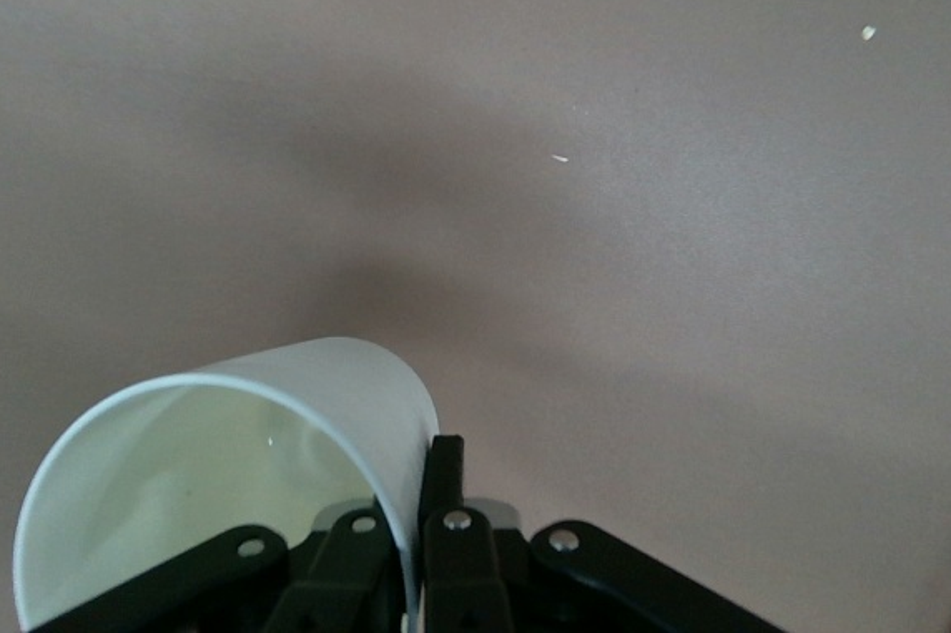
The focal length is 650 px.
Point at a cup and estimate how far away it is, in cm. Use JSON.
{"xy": [270, 437], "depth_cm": 19.9}
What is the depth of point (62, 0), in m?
0.276
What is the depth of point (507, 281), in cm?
27.1
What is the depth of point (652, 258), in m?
0.265
